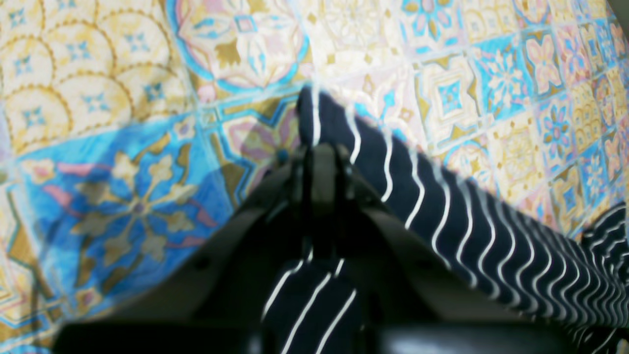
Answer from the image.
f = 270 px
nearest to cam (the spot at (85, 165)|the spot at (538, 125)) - The spot at (85, 165).
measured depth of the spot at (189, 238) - 6 inches.
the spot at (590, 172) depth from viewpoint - 15 inches.
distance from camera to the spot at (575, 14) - 15 inches.
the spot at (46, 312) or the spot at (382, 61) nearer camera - The spot at (46, 312).
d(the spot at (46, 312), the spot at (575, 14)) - 26 inches.
